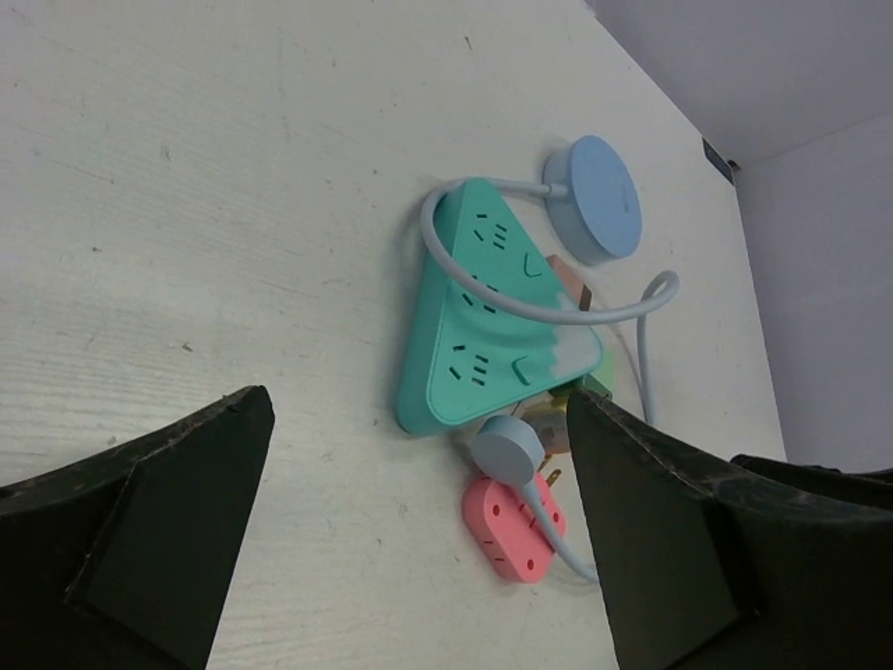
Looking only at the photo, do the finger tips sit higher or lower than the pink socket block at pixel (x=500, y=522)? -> Higher
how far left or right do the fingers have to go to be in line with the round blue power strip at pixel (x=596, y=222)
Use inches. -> Right: 4.9 inches
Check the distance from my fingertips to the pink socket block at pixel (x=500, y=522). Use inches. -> 6.6 inches
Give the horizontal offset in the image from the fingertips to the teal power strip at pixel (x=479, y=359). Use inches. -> Right: 1.1 inches
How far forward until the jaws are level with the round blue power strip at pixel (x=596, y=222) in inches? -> 9.8 inches
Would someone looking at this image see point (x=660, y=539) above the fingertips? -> No
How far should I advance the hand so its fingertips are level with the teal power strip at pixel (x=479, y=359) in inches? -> 3.5 inches
